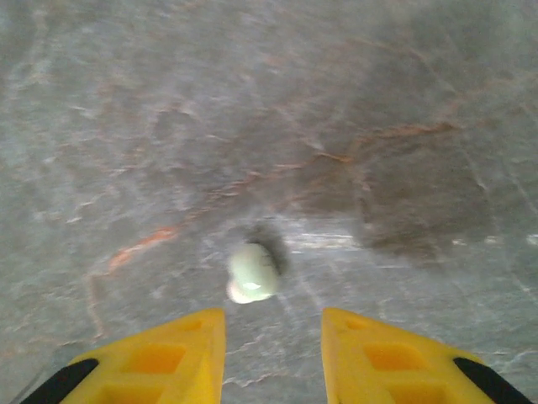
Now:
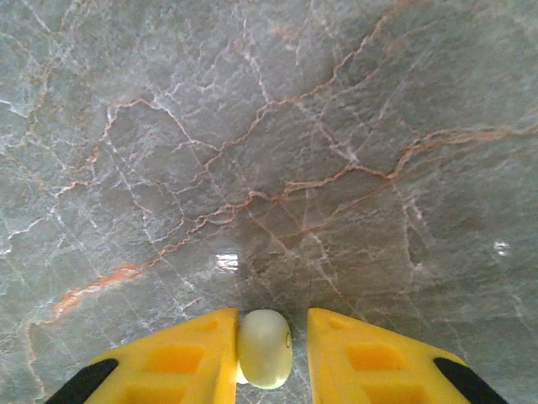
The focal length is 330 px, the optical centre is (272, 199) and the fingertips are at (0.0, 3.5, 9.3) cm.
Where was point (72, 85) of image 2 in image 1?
[127, 96]
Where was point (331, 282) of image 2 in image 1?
[310, 238]
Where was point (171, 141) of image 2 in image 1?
[195, 136]
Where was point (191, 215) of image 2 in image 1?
[209, 189]
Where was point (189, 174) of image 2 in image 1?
[207, 160]
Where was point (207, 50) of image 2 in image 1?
[219, 73]
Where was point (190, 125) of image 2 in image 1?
[208, 125]
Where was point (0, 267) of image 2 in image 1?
[71, 231]
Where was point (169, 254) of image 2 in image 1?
[193, 219]
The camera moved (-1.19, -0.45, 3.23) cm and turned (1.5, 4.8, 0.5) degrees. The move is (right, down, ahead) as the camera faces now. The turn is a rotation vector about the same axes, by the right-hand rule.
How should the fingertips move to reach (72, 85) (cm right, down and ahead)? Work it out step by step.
Same point in image 1: (127, 96)
Lens distortion: small
Corrected for the turn = (127, 96) rotated by (-1.5, -4.8, -0.5) degrees = (93, 103)
Shift in x = 93 - 72 = 21 px
Pixels from centre = 93 - 272 = -179 px
Depth = (focal length * move right - pixels from centre * move ahead) / shift = (330 * (-1.19) - (-179) * 3.23) / 21 = (-392.7 - (-578.17)) / 21 = 185.47 / 21 = 8.8 cm
Right of the camera = (x - centre x) * depth / focal length = (72 - 272) * 8.8 / 330 = -5.3 cm
Down from the camera = (y - centre y) * depth / focal length = (85 - 199) * 8.8 / 330 = -3.0 cm
From the fingertips = (right, down, depth) - fingertips = (-5.3, -3.0, 8.8) - (0.0, 3.5, 9.3) = (-5.3, -6.5, -0.5) cm
Is that point where the fingertips would close? no
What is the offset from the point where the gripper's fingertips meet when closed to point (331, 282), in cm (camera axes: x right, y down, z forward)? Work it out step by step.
Same point in image 1: (310, 238)
Lens distortion: small
Corrected for the turn = (310, 238) rotated by (-1.5, -4.8, -0.5) degrees = (283, 246)
Shift in x = 283 - 331 = -48 px
Pixels from centre = 283 - 272 = 11 px
Depth = (focal length * move right - pixels from centre * move ahead) / shift = (330 * (-1.19) - 11 * 3.23) / (-48) = (-392.7 - 35.53) / (-48) = -428.23 / (-48) = 8.9 cm
Right of the camera = (x - centre x) * depth / focal length = (331 - 272) * 8.9 / 330 = 1.6 cm
Down from the camera = (y - centre y) * depth / focal length = (282 - 199) * 8.9 / 330 = 2.2 cm
From the fingertips = (right, down, depth) - fingertips = (1.6, 2.2, 8.9) - (0.0, 3.5, 9.3) = (1.6, -1.3, -0.4) cm
Is that point where the fingertips would close? maybe
